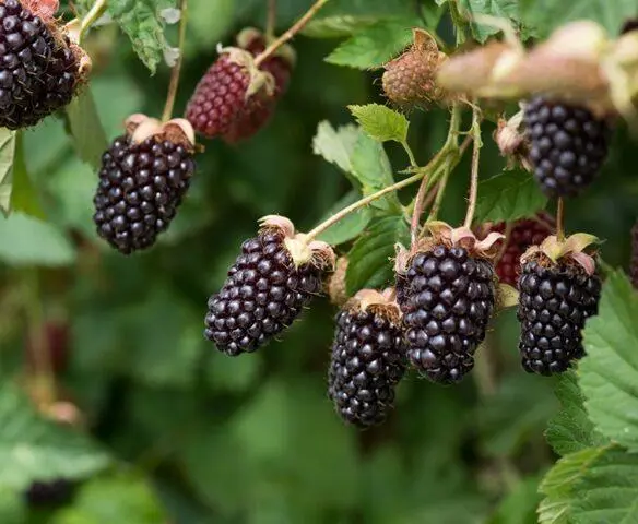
Input: How long is the thorny stem @ (474, 166), measured along its longest visible side?
Output: The longest side of the thorny stem @ (474, 166) is approximately 2.5 cm.
Input: In the real world, how wide is the ripe black blackberry @ (447, 304)?
Output: The physical width of the ripe black blackberry @ (447, 304) comes out to 2.0 cm.
Input: closer one? the ripe black blackberry @ (447, 304) / the green leaf @ (374, 45)
Output: Of the ripe black blackberry @ (447, 304) and the green leaf @ (374, 45), the lower depth value goes to the ripe black blackberry.
Input: What length does the ripe black blackberry @ (447, 304) have?
Output: Tip to tip, the ripe black blackberry @ (447, 304) measures about 3.1 cm.
